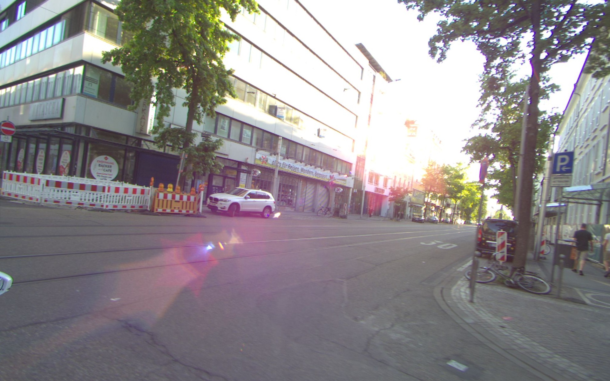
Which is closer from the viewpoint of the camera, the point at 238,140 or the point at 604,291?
the point at 604,291

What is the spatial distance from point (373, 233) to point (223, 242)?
39.3 ft

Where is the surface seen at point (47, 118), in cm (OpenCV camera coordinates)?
(-1460, -437, 1765)

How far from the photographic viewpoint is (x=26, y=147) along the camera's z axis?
67.3ft

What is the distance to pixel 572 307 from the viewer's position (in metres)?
6.38

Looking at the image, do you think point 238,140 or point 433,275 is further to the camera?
point 238,140

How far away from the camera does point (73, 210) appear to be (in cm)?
1225

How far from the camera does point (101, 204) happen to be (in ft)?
48.2

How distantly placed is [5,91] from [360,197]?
4048cm

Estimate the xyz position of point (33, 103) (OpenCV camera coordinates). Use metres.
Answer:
(-16.56, -5.58, 19.02)

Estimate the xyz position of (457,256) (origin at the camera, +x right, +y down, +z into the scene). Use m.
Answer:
(6.48, 2.36, 13.48)

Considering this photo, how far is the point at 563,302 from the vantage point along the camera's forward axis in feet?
22.0

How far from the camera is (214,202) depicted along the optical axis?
18271 millimetres

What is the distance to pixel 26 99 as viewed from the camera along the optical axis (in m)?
20.8

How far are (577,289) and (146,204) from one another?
1605 cm

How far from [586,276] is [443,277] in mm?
7102

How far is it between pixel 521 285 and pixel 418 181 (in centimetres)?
6585

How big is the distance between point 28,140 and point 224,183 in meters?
12.7

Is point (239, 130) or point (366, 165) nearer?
point (239, 130)

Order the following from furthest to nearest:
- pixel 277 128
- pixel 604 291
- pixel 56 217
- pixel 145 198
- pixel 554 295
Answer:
pixel 277 128 > pixel 145 198 > pixel 56 217 > pixel 604 291 > pixel 554 295

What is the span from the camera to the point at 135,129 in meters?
18.1

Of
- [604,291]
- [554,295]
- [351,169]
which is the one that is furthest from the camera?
[351,169]

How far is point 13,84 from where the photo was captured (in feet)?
73.0
